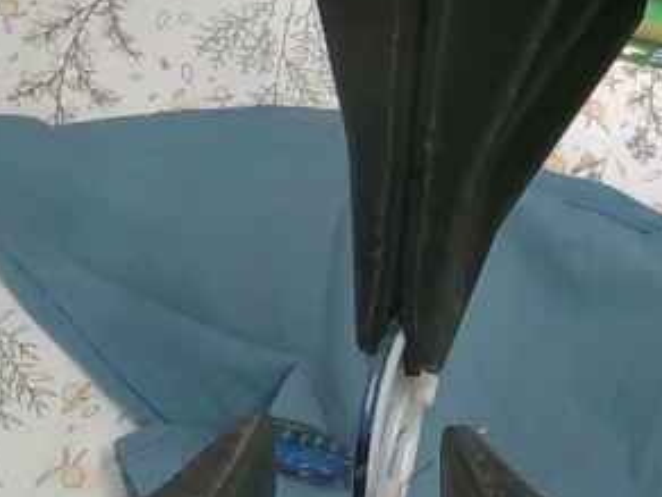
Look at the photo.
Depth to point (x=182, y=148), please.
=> 41.1 centimetres
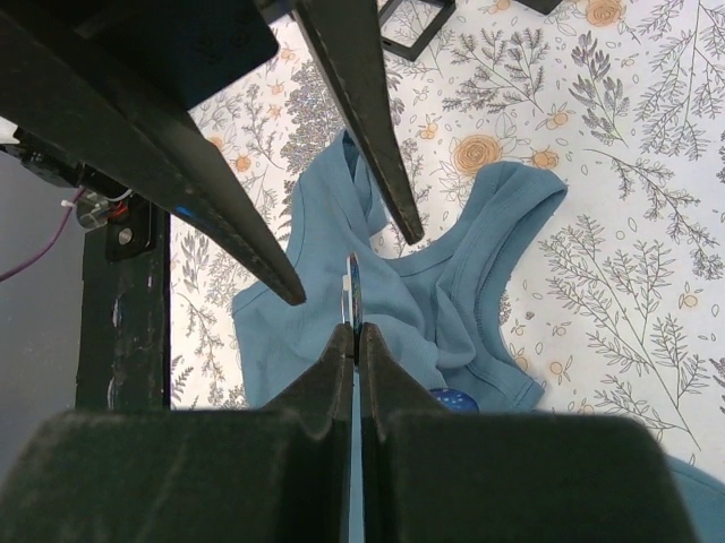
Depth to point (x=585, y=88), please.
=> 35.9 centimetres
